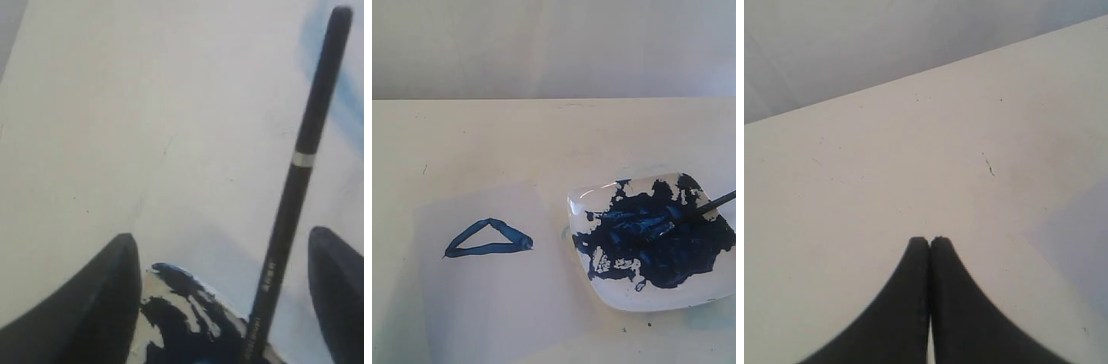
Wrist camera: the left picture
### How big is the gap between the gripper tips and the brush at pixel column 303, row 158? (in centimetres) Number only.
9.4

